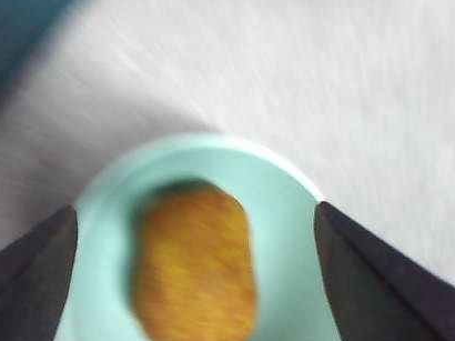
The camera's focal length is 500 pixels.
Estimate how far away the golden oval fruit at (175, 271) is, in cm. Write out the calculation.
True span ≈ 5.1 cm
Opposite edges: (133, 271), (253, 271)
Span in the image = 253 - 133 = 120 px
Distance from the camera = focal length × true span / span in the image = 500 × 5.1 / 120 = 21.2 cm
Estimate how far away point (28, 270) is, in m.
0.093
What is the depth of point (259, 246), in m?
0.247
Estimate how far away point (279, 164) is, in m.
0.219
